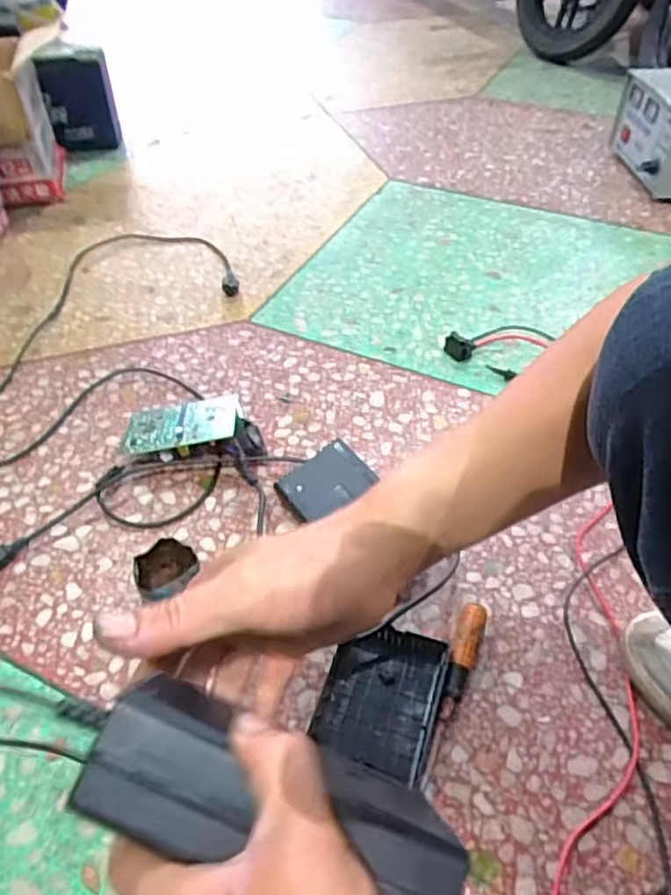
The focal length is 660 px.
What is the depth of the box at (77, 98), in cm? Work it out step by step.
Edges: (64, 44), (89, 152)
Real size ≈ 21.7 cm
Size in pixels = √((89 − 64)² + (152 − 44)²) = 111 px
Distance from the camera = focal length × real size / size in pixels = 660 × 21.7 / 111 = 129.0 cm
